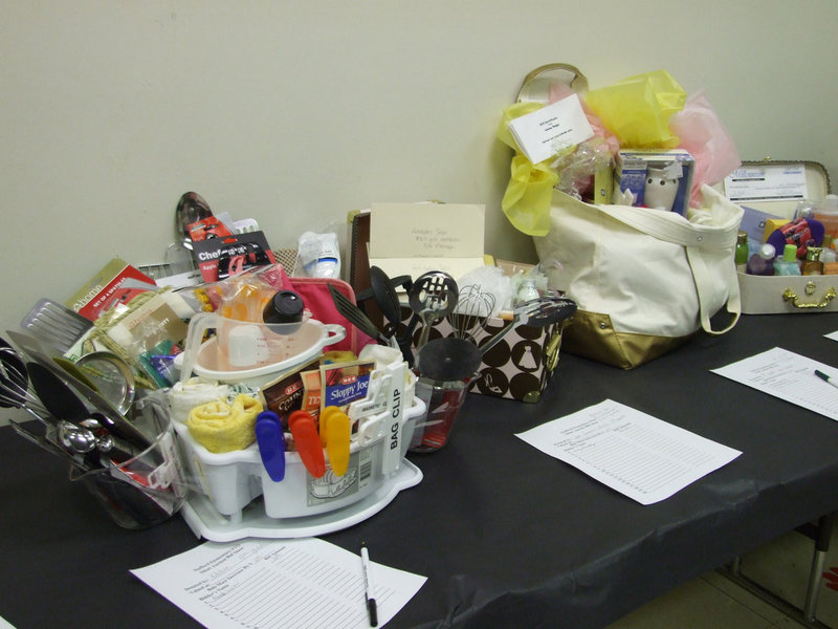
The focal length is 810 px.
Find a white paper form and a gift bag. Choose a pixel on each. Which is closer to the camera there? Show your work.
White paper form: pixel (630, 450), depth ≈ 117.3 cm
Gift bag: pixel (641, 276), depth ≈ 138.9 cm
Comparison: 117.3 < 138.9
Closer to the camera: white paper form
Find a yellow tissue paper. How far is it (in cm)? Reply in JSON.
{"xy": [526, 180], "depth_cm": 148.5}
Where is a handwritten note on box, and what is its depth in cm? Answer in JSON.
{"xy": [426, 238], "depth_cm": 137.9}
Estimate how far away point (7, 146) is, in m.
1.16
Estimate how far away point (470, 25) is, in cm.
146.7
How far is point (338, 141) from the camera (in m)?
1.40
